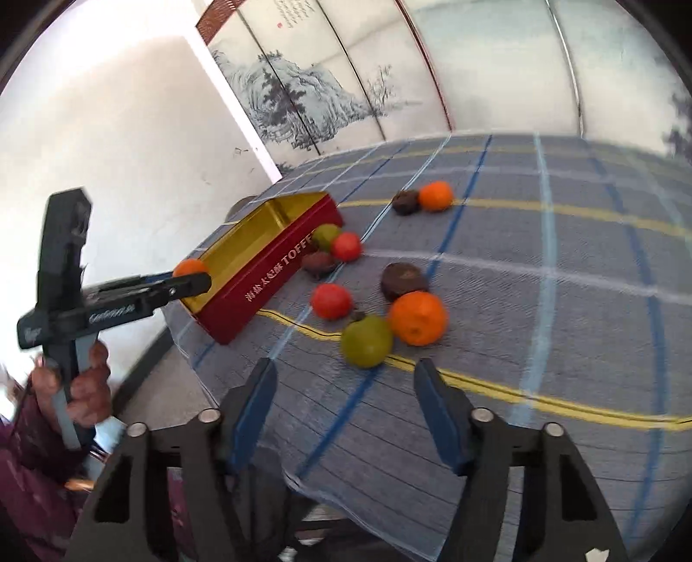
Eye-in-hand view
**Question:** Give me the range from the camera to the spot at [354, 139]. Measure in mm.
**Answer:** Estimated at 1305 mm.

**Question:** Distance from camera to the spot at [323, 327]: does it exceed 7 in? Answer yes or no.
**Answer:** yes

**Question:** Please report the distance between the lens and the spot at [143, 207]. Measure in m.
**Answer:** It's about 1.307 m away.

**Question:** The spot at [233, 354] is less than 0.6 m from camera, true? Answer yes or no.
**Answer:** yes

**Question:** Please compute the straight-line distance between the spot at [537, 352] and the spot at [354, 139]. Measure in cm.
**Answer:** Around 147.5 cm, point to point.

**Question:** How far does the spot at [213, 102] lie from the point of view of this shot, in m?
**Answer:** 1.401 m, roughly.

